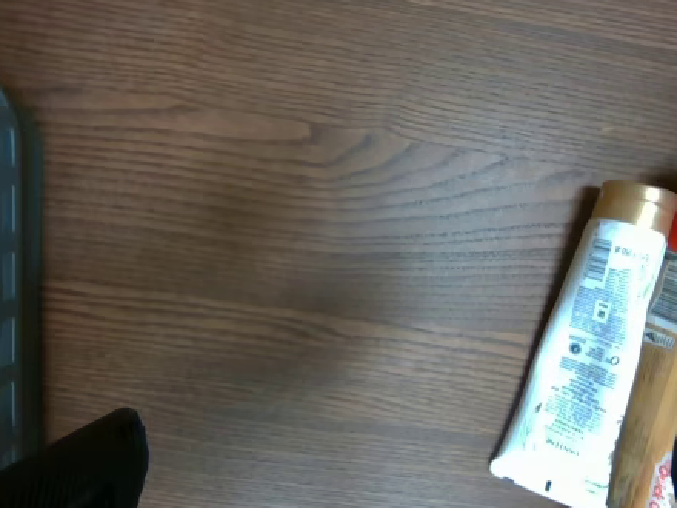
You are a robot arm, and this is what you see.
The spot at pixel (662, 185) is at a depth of 32.3 centimetres.
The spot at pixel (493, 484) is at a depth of 33.9 centimetres.
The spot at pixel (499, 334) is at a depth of 33.4 centimetres.
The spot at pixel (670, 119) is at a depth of 32.1 centimetres.
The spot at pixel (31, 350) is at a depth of 33.3 centimetres.
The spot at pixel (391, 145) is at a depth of 33.1 centimetres.
